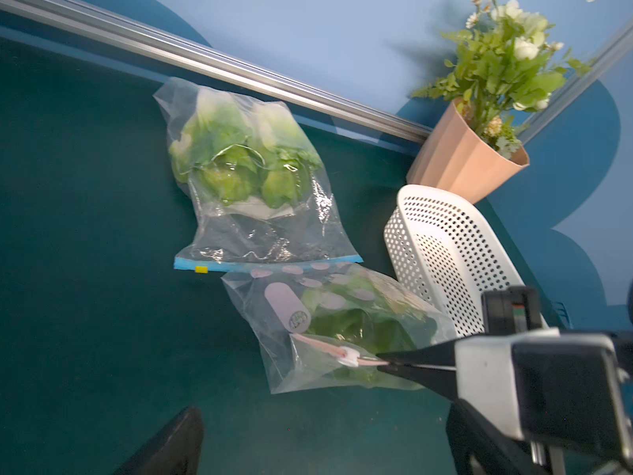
The spot at pixel (25,118) to the spot at pixel (27,276), how far? (in cm) A rough figure will do.
21cm
distance from camera to the spot at pixel (138,223)? (in cm) A rough figure will do.
34cm
Depth estimate for the spot at pixel (27,276), please. (in cm) A rough figure will do.
27cm
For this image, is the camera closer to the spot at pixel (227,400) or not, when compared with the spot at pixel (25,118)?
Yep
